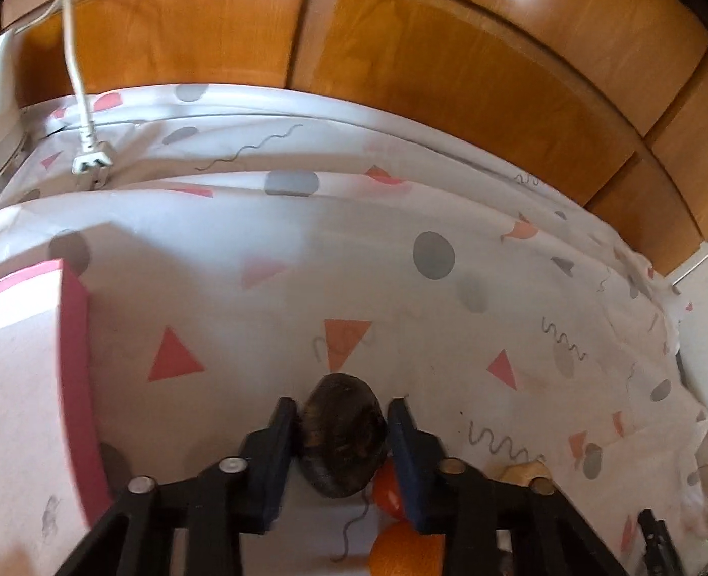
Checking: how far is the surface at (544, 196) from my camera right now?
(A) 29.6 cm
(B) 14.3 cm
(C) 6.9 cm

A

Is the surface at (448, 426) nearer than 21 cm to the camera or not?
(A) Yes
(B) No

A

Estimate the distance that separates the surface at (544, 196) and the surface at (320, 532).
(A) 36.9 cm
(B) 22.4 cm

A

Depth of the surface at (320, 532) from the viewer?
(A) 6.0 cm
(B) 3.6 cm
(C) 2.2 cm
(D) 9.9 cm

D

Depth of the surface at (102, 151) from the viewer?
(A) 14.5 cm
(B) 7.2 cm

A

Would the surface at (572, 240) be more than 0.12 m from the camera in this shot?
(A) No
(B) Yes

B

